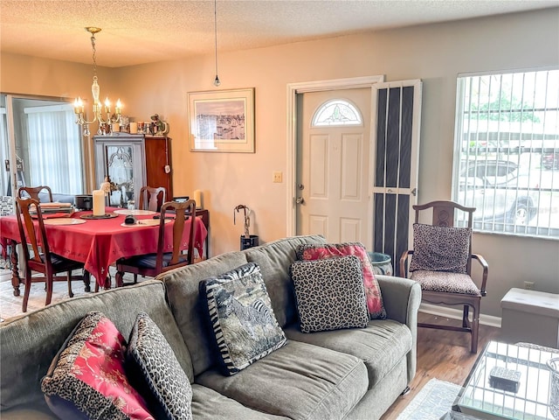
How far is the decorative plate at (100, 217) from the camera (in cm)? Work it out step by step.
Opposite edges: (80, 217), (119, 215)
Actual size: about 34.5 cm
Size in pixels = sqrt((119 - 80)^2 + (217 - 215)^2) = 39 px
Focal length: about 450 px
Distance = focal length * actual size / size in pixels = 450 * 34.5 / 39 = 398.1 cm
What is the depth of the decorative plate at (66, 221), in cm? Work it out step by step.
Opposite edges: (43, 221), (85, 221)
Actual size: about 34.5 cm
Size in pixels = 85 - 43 = 42 px
Distance = focal length * actual size / size in pixels = 450 * 34.5 / 42 = 369.6 cm
